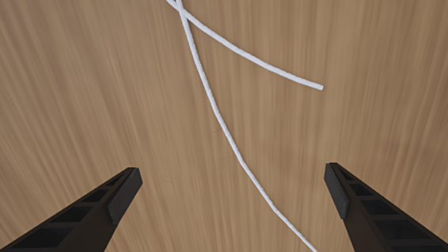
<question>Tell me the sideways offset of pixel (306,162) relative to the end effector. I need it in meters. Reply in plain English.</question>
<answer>With respect to the gripper tips, the lateral displacement of pixel (306,162) is 0.057 meters to the right.</answer>
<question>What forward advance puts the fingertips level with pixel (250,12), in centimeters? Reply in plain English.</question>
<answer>Pixel (250,12) lies ahead of the gripper tips, along the gripper axis, by 8.2 centimeters.</answer>
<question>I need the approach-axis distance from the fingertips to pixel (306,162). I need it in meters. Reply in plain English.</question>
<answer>The remaining forward travel before the fingers are even with pixel (306,162) is 0.081 meters.</answer>
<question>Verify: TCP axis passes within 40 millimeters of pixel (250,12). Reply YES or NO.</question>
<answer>NO</answer>
